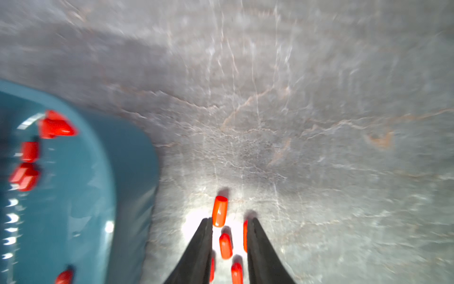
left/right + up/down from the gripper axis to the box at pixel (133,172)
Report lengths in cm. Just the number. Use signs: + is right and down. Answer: [-5.7, -2.9]
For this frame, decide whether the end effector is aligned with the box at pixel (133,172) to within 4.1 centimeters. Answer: No.
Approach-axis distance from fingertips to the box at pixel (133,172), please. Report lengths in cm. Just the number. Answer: 1.4
